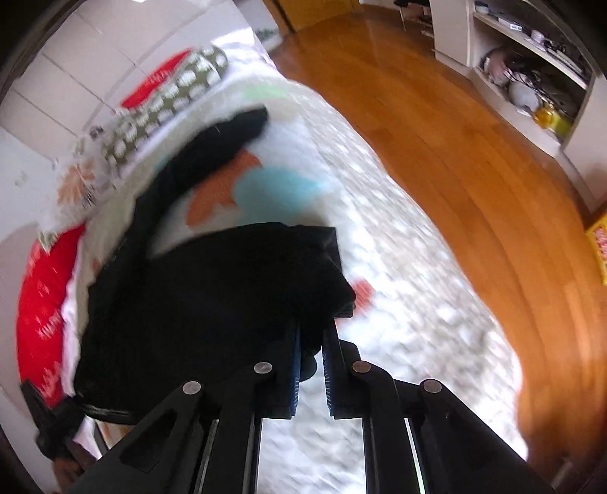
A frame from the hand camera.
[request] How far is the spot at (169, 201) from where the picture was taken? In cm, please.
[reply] Around 26.2 centimeters.
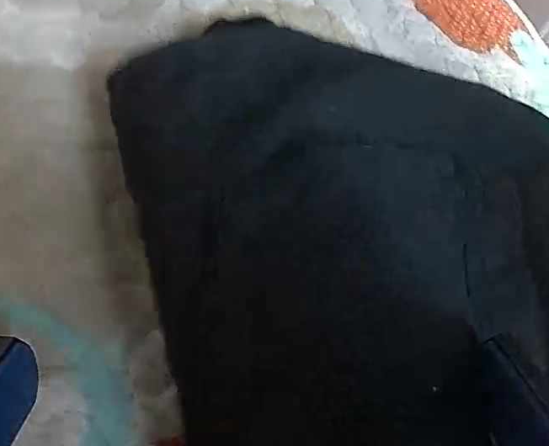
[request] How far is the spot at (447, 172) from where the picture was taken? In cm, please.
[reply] Around 13.2 centimeters.
